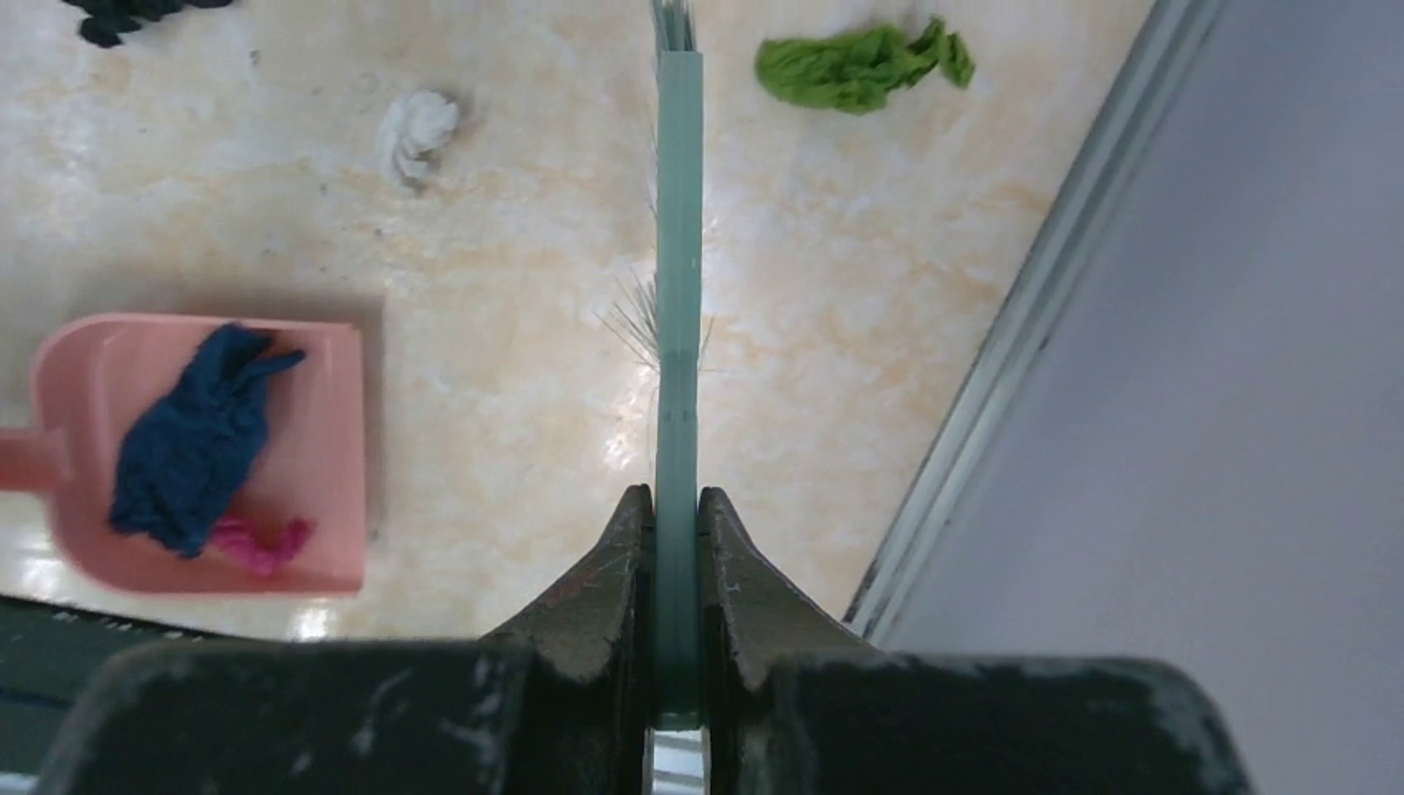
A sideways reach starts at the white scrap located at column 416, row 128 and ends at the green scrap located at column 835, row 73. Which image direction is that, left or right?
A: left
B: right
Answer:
B
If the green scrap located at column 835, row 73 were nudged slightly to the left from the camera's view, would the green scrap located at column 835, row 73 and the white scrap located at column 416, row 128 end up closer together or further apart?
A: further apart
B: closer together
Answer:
B
